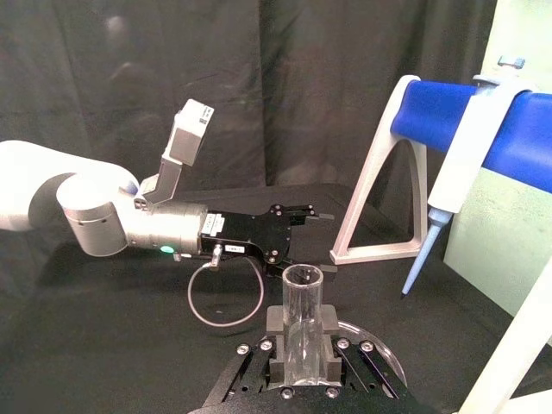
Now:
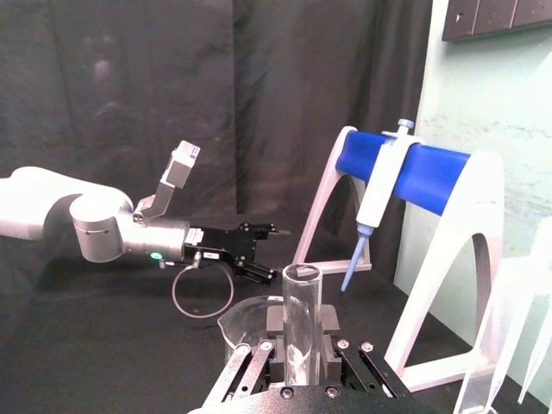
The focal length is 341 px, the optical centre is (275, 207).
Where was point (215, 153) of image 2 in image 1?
[239, 116]
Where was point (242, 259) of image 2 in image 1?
[274, 254]
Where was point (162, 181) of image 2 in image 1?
[165, 157]
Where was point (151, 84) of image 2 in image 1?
[162, 35]
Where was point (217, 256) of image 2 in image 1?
[243, 250]
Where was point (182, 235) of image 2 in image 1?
[197, 224]
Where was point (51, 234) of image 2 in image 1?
[42, 222]
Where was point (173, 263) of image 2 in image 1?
[190, 255]
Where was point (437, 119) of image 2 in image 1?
hidden
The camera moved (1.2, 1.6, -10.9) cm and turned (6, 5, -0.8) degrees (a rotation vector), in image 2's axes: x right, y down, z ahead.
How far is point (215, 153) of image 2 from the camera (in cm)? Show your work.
Match in image 1: (239, 116)
Lens distortion: small
Corrected for the turn = (239, 116) rotated by (-6, -5, 0.8) degrees = (211, 152)
Disparity in x = 211 - 215 = -4 px, too small to triangulate
Depth ≈ 85.9 cm
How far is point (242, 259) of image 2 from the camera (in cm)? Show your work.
Match in image 1: (274, 254)
Lens distortion: small
Corrected for the turn = (274, 254) rotated by (-6, -5, 0.8) degrees = (243, 291)
Disparity in y = 291 - 259 = 32 px
Pixels from centre = 291 - 207 = 84 px
Depth = (focal length * move down - pixels from centre * move ahead) / disparity = (341 * 1.6 - 84 * (-10.9)) / 32 = (545.6 - (-915.6)) / 32 = 1461.2 / 32 = 45.7 cm
